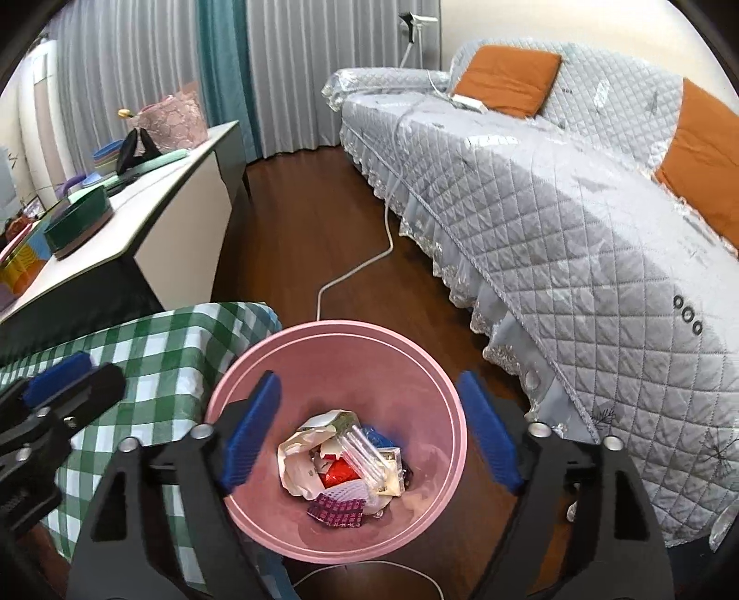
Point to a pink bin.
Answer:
[415,360]

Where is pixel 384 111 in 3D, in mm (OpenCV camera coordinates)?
(50, -614, 760)

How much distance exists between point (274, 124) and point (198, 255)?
1.695 meters

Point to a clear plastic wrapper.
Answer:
[367, 455]

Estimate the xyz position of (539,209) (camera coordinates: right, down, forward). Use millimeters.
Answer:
(234, -128, 323)

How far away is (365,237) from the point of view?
94.9 centimetres

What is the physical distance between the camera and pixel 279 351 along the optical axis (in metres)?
0.308

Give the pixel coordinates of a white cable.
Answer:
[356, 269]

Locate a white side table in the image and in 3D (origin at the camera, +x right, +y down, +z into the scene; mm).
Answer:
(152, 194), at (-361, -182, 346)

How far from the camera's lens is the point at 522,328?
416 mm

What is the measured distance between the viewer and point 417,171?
0.639 m

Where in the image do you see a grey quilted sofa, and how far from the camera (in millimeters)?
[577,221], 265 millimeters

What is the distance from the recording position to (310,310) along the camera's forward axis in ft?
2.366

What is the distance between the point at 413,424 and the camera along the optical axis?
13.32 inches

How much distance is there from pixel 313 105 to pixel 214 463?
213.5 cm

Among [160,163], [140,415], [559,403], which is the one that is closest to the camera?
[140,415]

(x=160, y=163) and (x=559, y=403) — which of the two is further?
(x=160, y=163)

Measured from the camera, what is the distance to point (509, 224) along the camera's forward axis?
387mm

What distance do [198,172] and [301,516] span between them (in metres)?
0.667

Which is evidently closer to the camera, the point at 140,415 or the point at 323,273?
the point at 140,415

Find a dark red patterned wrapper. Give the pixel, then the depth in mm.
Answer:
(337,507), 316 mm

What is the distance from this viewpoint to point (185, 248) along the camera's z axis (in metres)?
0.409

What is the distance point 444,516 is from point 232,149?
1.225 m
